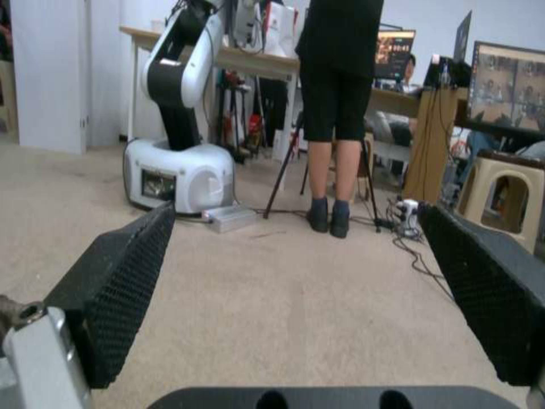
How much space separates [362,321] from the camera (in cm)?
78.6

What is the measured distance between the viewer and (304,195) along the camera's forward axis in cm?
175.5

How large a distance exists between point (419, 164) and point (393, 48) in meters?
0.722

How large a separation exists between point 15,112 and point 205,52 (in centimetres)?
130.7

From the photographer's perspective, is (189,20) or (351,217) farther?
(351,217)

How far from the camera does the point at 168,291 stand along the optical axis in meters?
0.744

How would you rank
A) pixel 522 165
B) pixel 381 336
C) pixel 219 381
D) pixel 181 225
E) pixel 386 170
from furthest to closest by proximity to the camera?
pixel 386 170
pixel 522 165
pixel 181 225
pixel 381 336
pixel 219 381

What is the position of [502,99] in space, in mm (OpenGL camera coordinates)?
(1167, 403, -1396)

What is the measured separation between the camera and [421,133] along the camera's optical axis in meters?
1.768

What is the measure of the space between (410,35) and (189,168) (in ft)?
5.716

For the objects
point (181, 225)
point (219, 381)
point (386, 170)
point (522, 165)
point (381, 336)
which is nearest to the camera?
point (219, 381)

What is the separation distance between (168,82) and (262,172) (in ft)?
3.544

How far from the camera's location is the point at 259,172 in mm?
2056

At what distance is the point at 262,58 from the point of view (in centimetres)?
157.2

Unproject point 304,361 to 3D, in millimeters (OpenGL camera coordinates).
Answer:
(70, -266, -623)

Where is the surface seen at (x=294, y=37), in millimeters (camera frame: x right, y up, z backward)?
(124, 755, -1652)

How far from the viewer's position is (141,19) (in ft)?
6.167

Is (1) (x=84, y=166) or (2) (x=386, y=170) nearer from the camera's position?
(1) (x=84, y=166)

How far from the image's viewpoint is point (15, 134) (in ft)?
5.354

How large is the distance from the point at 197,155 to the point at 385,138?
5.899 feet

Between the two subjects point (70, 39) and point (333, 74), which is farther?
point (70, 39)

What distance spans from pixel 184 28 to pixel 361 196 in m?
1.359

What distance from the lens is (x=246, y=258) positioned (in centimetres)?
97.6
